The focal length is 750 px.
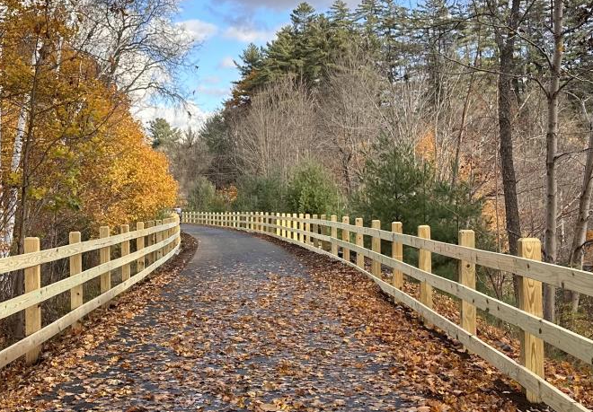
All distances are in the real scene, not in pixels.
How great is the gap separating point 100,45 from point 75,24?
412cm

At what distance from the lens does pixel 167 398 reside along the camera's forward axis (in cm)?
635

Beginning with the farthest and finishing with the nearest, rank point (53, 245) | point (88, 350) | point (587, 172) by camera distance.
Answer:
point (53, 245) → point (587, 172) → point (88, 350)

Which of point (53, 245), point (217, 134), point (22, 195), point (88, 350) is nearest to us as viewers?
point (88, 350)

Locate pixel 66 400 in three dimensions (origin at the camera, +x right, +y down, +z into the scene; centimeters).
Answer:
(-199, 168, 624)

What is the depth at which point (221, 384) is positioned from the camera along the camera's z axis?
6820 mm

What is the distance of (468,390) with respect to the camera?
21.9ft

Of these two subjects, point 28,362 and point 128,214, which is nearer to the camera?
point 28,362

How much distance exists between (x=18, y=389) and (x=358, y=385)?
3.08 metres

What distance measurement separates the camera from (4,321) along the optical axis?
38.4 ft

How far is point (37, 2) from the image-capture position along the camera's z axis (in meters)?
10.5

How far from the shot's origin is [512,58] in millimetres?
14772

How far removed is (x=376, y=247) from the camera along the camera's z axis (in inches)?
562

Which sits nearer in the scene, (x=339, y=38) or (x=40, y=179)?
(x=40, y=179)

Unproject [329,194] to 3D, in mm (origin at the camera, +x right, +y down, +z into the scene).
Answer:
(1300, -477, 32048)

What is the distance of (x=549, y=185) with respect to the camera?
13.4 metres

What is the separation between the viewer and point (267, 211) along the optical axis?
140 ft

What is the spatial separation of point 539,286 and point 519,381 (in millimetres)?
767

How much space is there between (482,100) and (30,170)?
2907 cm

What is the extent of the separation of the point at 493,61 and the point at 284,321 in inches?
427

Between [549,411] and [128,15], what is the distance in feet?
36.6

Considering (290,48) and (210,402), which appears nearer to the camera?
(210,402)

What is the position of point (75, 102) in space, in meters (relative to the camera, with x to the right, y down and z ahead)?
(-3.47, -1.62, 11.45)
